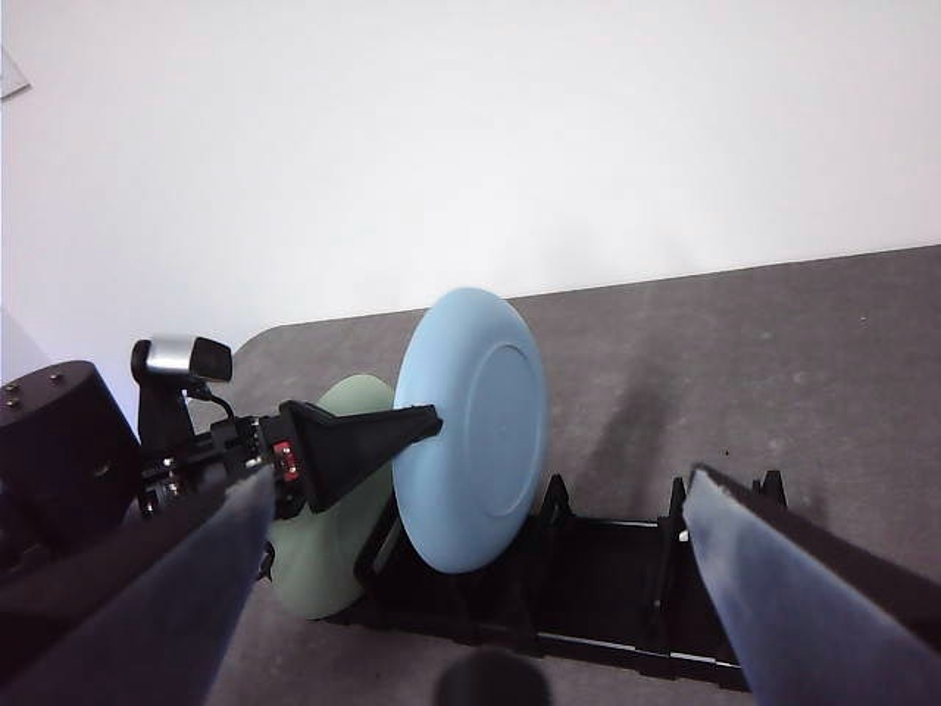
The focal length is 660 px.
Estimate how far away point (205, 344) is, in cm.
38.3
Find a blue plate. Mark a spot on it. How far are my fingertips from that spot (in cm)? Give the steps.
Where the fingertips would meet: pixel (481, 478), depth ≈ 13.4 cm
Blue plate: pixel (465, 481), depth ≈ 40.1 cm
Ahead = object depth − fingertip depth = 40.1 − 13.4 = 26.7 cm
Right of the fingertips ≈ -1.0 cm
Down from the fingertips ≈ 5.4 cm
Straight-line distance = √(ahead² + right² + down²) = √(26.7² + (-1.0)² + 5.4²) = 27.3 cm
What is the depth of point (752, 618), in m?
0.11
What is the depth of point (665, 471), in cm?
58.9
